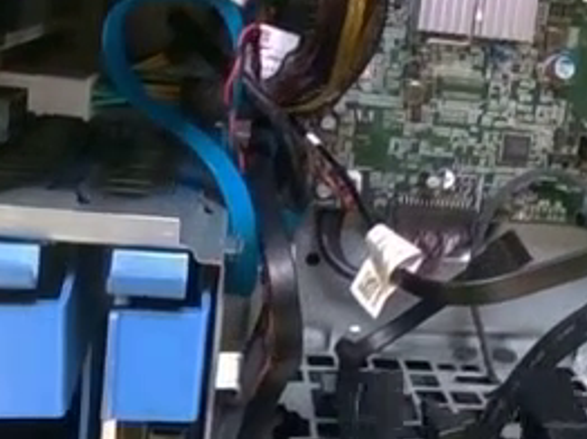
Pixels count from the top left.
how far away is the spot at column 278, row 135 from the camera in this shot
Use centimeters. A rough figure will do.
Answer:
about 25 cm
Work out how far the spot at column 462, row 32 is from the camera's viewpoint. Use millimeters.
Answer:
about 311 mm
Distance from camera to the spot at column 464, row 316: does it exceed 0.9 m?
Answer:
no
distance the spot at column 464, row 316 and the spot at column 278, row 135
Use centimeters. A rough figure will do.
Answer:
about 15 cm
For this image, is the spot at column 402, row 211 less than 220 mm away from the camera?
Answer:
no
